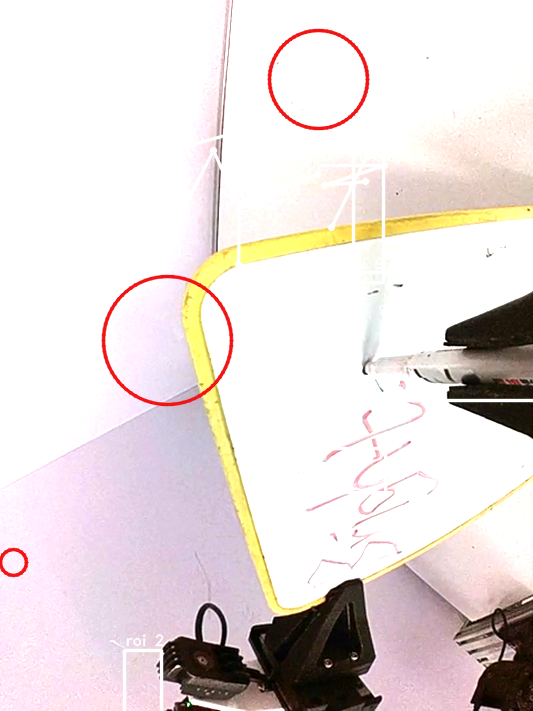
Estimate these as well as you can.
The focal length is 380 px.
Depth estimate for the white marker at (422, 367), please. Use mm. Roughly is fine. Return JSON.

{"result_mm": 103}

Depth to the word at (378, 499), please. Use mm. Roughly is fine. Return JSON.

{"result_mm": 185}

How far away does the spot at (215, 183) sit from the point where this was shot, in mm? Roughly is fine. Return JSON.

{"result_mm": 566}

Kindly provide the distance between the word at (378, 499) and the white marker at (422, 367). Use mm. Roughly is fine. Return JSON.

{"result_mm": 107}

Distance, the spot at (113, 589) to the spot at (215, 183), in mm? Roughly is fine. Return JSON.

{"result_mm": 682}

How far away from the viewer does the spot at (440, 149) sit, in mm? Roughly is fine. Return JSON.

{"result_mm": 286}

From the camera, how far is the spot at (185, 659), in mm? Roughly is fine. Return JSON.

{"result_mm": 178}

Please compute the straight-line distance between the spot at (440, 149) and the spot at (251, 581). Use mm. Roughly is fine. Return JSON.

{"result_mm": 646}

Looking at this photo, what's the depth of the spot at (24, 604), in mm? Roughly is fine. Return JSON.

{"result_mm": 462}

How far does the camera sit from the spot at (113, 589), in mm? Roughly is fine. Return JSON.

{"result_mm": 521}

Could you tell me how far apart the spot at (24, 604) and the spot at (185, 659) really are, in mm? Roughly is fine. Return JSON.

{"result_mm": 509}

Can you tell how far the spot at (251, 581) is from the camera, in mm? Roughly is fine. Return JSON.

{"result_mm": 564}

